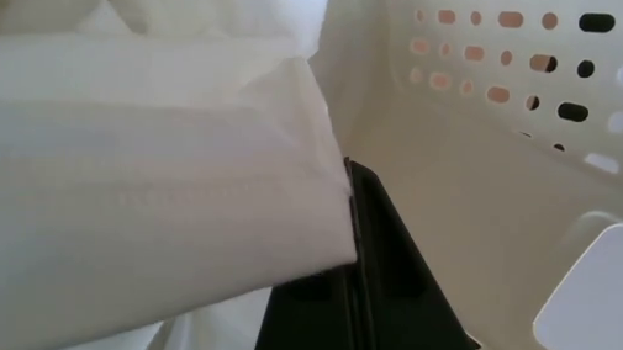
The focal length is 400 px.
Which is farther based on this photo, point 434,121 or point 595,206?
point 434,121

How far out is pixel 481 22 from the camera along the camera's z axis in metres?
0.388

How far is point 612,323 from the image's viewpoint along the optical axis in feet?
0.908

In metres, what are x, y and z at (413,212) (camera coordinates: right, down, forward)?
(0.099, 0.037, 0.387)

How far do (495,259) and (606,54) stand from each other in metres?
0.184

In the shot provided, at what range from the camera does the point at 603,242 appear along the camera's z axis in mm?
303

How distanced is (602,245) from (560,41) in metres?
0.171

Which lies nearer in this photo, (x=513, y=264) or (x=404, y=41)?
(x=513, y=264)

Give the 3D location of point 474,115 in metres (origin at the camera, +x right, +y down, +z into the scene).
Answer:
(0.164, -0.060, 0.405)

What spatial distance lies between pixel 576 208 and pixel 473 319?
125 mm

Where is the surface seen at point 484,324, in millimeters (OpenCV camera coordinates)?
(134, 117, 304)

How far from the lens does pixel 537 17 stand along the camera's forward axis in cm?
34.4

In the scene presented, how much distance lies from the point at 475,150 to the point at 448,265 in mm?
121

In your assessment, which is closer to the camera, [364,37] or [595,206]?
[595,206]

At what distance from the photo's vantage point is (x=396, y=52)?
47.2 cm

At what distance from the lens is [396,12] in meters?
0.456

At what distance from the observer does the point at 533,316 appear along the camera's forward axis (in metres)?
0.300

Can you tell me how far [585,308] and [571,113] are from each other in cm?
16.1

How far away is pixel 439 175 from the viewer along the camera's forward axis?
0.403m

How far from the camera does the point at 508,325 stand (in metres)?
0.299

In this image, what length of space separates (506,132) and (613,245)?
13.1 cm
